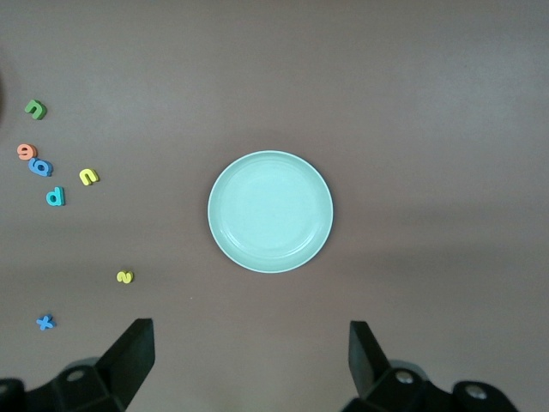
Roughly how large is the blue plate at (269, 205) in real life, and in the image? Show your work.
Actual span ≈ 19.8 cm
Edge pixels: (208, 212), (332, 212)
Span in the image = 332 - 208 = 124 px
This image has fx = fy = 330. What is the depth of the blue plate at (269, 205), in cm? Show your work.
Distance from the camera = focal length · actual span / span in the image = 330 · 19.8 / 124 = 52.7 cm
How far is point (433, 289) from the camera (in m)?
0.570
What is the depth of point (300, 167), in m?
0.521
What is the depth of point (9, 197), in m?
0.559
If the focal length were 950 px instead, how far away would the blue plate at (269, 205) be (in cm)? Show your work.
Distance from the camera = focal length · actual span / span in the image = 950 · 19.8 / 124 = 151.7 cm
